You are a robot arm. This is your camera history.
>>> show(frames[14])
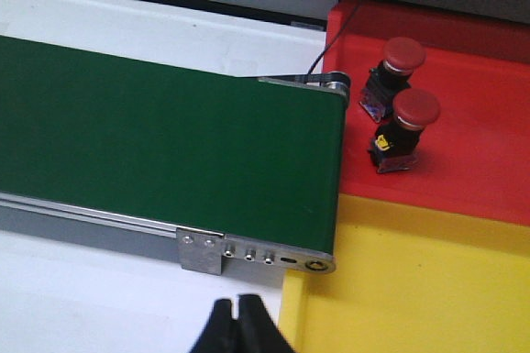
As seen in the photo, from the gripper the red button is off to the right.
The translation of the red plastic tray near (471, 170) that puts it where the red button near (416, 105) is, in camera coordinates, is 8 cm to the left, 5 cm up and 7 cm back.
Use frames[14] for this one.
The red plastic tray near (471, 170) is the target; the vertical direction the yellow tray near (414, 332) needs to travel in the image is up.
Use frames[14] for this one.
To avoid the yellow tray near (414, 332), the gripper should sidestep left.
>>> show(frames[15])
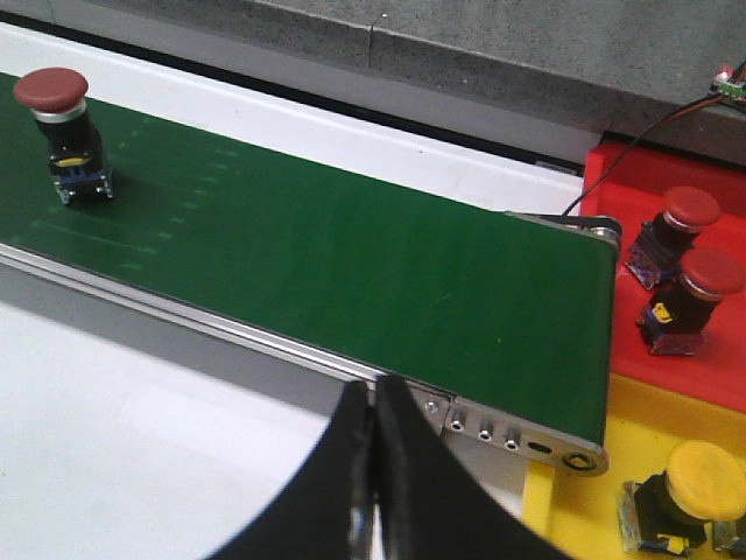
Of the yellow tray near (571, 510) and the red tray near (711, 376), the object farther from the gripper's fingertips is the red tray.
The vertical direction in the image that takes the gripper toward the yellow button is down.
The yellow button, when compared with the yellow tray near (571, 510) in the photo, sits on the right.
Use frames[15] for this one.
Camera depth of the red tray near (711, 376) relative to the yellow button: farther.
